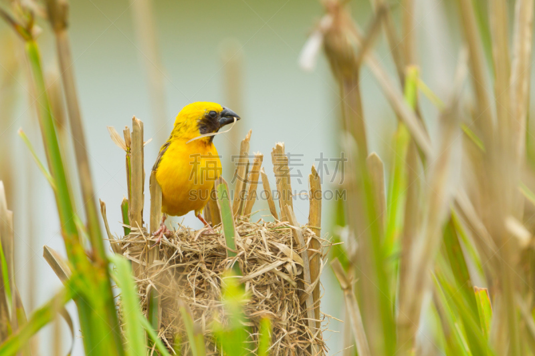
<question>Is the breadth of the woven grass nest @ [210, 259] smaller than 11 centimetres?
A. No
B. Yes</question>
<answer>A</answer>
